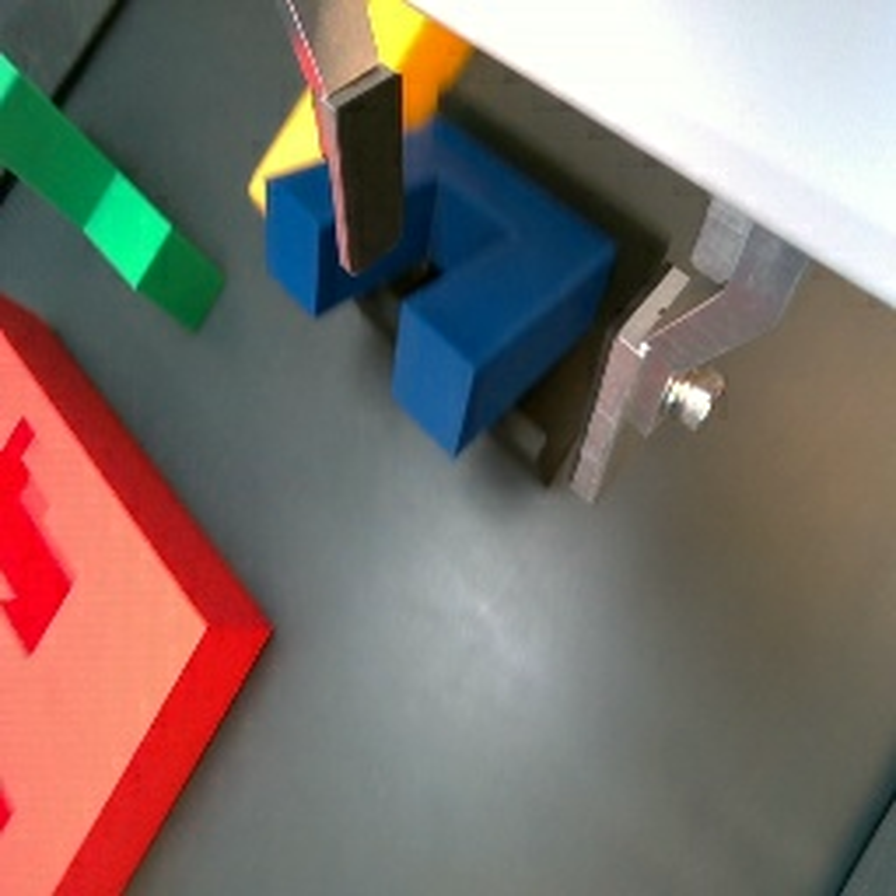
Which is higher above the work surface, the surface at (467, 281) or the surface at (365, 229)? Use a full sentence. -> Of the surface at (467, 281) and the surface at (365, 229), the surface at (365, 229) is higher.
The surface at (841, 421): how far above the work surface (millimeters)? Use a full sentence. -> Measured up from the work surface, the surface at (841, 421) is at 0 millimetres.
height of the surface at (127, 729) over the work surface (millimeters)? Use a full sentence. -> The surface at (127, 729) is 54 millimetres above the work surface.
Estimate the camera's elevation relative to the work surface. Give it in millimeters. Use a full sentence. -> The lens's height over the work surface is 246 millimetres.
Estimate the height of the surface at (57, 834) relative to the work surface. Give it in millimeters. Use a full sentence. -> Relative to the work surface, the height of the surface at (57, 834) is 54 millimetres.
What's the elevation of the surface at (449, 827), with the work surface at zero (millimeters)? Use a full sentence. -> Measured up from the work surface, the surface at (449, 827) is at 0 millimetres.
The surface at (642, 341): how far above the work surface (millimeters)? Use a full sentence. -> Relative to the work surface, the height of the surface at (642, 341) is 140 millimetres.
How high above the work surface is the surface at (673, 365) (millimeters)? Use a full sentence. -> The surface at (673, 365) is 138 millimetres above the work surface.
